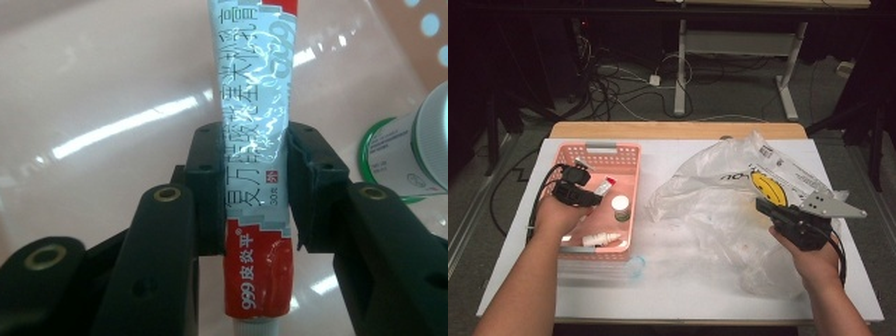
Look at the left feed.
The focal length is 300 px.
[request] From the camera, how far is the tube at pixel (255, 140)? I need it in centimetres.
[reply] 9.3
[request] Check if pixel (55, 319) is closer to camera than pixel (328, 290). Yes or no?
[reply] yes
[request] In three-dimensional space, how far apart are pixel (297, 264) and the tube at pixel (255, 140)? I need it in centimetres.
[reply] 6.5
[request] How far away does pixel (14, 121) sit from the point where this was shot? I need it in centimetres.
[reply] 13.2
